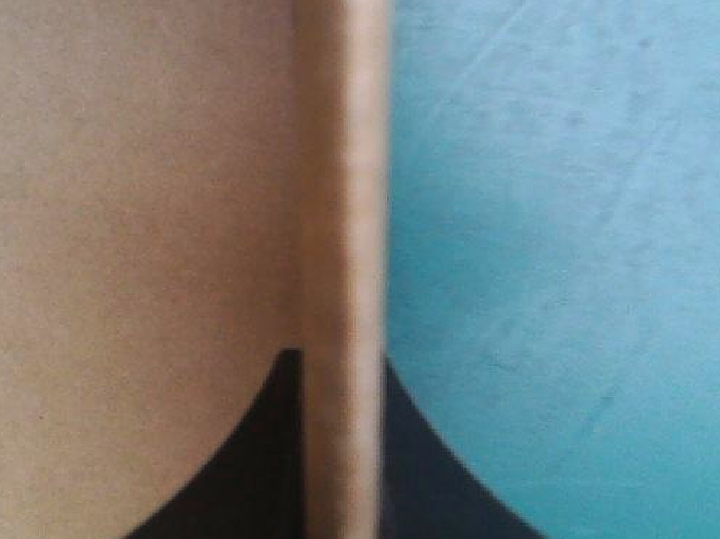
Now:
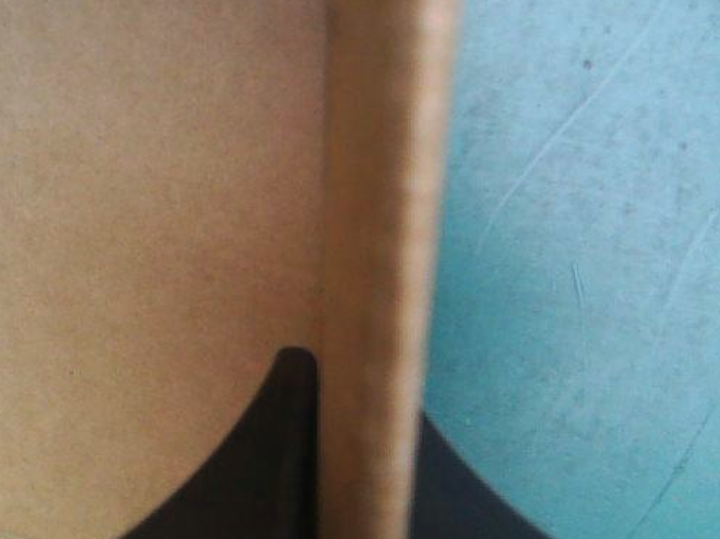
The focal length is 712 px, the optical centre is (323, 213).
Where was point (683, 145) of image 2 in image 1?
[644, 42]
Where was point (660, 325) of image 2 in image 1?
[599, 250]
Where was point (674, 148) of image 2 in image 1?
[634, 46]
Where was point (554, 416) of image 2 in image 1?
[479, 348]
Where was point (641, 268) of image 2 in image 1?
[584, 186]
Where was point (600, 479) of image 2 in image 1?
[524, 411]
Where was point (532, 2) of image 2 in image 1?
out of view
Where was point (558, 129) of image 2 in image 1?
[502, 21]
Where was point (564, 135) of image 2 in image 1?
[508, 28]
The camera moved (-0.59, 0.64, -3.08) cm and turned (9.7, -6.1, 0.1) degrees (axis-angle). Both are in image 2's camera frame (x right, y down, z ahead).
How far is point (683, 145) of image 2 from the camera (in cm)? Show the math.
Match in image 1: (644, 42)
Lens distortion: small
Without the rotation = (644, 42) rotated by (-9.7, 6.1, -0.1) degrees = (730, 159)
Parallax in x = 730 - 683 = 47 px
Pixels from centre = 730 - 323 = 407 px
Depth = (focal length * move right - pixels from centre * move ahead) / parallax = (712 * (-0.59) - 407 * (-3.08)) / 47 = (-420.08 - (-1253.56)) / 47 = 833.48 / 47 = 17.7 cm
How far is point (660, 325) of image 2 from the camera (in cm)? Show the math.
Match in image 1: (599, 250)
Lens distortion: small
Without the rotation = (599, 250) rotated by (-9.7, 6.1, -0.1) degrees = (699, 378)
Parallax in y = 378 - 325 = 53 px
Pixels from centre = 378 - 213 = 165 px
Depth = (focal length * move down - pixels from centre * move ahead) / parallax = (712 * 0.64 - 165 * (-3.08)) / 53 = (455.68 - (-508.2)) / 53 = 963.88 / 53 = 18.2 cm
